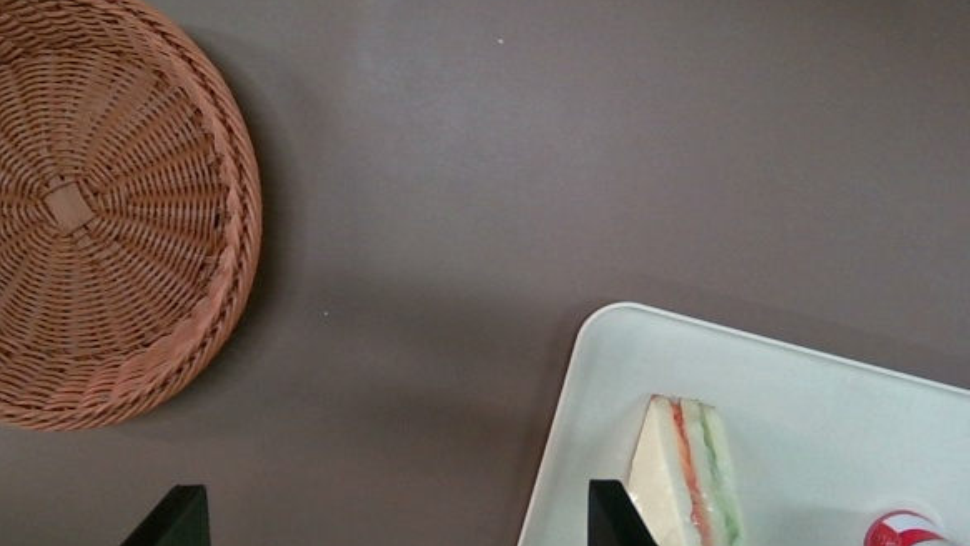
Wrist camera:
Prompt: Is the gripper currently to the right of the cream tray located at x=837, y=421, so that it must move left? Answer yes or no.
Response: No.

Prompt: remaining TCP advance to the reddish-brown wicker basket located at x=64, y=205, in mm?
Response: 300 millimetres.

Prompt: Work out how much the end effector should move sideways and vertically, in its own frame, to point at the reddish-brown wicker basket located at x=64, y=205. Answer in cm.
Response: Left 25.2 centimetres; up 3.9 centimetres.

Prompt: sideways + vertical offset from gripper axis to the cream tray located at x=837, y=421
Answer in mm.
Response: Right 283 millimetres; down 105 millimetres.

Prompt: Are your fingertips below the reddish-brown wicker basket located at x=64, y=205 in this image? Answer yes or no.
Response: Yes.

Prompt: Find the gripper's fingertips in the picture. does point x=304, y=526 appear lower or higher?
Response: Lower.

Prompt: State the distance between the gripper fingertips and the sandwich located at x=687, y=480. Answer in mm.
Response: 316 millimetres.

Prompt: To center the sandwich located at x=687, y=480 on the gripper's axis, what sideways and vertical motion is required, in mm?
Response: Right 171 millimetres; down 132 millimetres.

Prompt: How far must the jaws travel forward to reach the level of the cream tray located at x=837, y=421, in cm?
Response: 25.9 centimetres.

